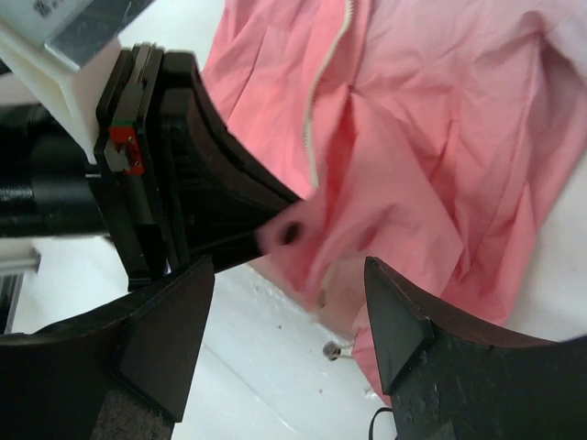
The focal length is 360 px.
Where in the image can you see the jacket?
(413, 137)

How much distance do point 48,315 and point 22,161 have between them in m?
0.804

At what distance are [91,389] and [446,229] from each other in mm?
233

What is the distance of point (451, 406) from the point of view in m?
0.064

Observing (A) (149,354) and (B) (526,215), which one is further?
(B) (526,215)

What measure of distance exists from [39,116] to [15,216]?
0.041m

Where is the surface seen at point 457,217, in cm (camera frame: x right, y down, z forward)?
(13.7, 0.0, 31.6)

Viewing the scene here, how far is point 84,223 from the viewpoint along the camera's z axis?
14.9 cm

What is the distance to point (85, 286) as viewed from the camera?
27.06 inches

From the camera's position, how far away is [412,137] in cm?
35.0

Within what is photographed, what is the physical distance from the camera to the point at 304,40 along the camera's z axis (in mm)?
417

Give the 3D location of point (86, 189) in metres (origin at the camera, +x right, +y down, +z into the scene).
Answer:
(-0.085, -0.011, 0.141)

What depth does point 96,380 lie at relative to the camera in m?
0.065

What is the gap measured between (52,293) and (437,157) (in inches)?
31.83

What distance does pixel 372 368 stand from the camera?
33.1cm

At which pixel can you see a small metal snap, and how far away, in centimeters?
[332, 348], 40.5 centimeters

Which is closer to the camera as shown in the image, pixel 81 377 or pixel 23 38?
pixel 81 377

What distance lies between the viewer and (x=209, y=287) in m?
0.139

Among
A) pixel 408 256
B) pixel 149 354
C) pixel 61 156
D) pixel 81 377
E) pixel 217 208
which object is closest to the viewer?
pixel 81 377
